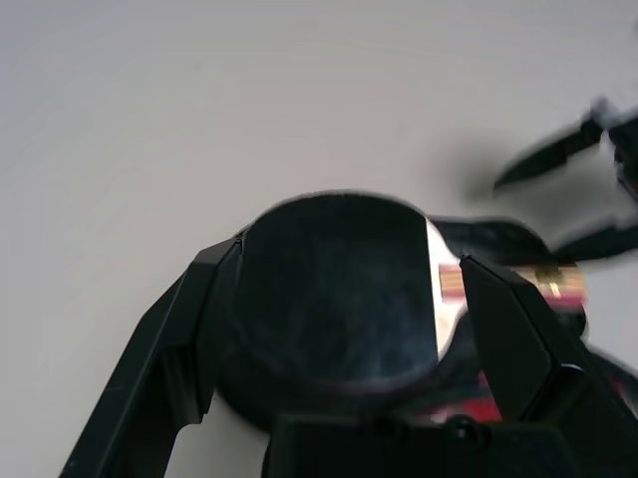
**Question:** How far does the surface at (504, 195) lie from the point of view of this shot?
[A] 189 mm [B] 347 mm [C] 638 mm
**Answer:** [B] 347 mm

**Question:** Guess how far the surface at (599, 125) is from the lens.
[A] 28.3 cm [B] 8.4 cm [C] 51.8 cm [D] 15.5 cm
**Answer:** [A] 28.3 cm

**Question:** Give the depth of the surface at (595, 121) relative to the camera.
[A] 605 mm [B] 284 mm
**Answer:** [B] 284 mm

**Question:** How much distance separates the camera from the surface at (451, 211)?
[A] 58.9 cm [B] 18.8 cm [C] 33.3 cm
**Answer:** [C] 33.3 cm

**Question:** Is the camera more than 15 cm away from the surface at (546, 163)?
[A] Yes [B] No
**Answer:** [A] Yes

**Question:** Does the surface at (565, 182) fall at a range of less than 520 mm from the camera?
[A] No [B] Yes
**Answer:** [B] Yes

